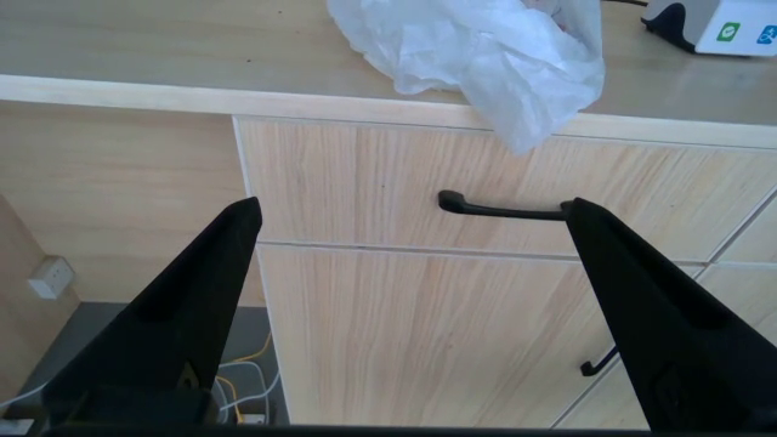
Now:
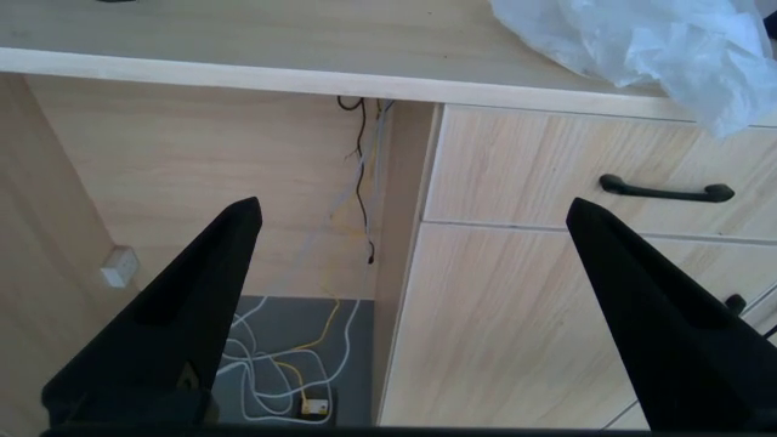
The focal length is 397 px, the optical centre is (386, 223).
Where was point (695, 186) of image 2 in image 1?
[547, 203]
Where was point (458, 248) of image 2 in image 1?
[306, 269]
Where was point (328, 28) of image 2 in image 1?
[134, 32]
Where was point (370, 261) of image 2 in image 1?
hidden
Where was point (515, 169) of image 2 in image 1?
[338, 185]
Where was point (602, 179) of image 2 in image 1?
[440, 196]
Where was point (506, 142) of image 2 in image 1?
[317, 156]
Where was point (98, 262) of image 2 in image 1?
[26, 273]
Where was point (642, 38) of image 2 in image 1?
[413, 37]
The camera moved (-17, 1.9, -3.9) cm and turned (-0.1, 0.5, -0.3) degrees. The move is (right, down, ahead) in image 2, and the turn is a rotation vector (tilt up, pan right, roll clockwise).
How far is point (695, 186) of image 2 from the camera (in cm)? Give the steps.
Match in image 1: (547, 203)
Lens distortion: small
Without the rotation = (547, 203) rotated by (0.1, -0.5, 0.3) degrees = (543, 203)
Shift in x = 543 - 695 = -152 px
Pixels from centre = 543 - 386 = 157 px
Depth = (focal length · move right - pixels from centre · move ahead) / shift = (397 · (-17) - 157 · (-3.9)) / (-152) = (-6749 - (-612.3)) / (-152) = -6136.7 / (-152) = 40.4 cm
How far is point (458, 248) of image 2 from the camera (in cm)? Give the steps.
Match in image 1: (306, 269)
Lens distortion: small
Without the rotation = (306, 269) rotated by (0.1, -0.5, 0.3) degrees = (302, 268)
Shift in x = 302 - 458 = -156 px
Pixels from centre = 302 - 386 = -84 px
Depth = (focal length · move right - pixels from centre · move ahead) / shift = (397 · (-17) - (-84) · (-3.9)) / (-156) = (-6749 - 327.6) / (-156) = -7076.6 / (-156) = 45.4 cm
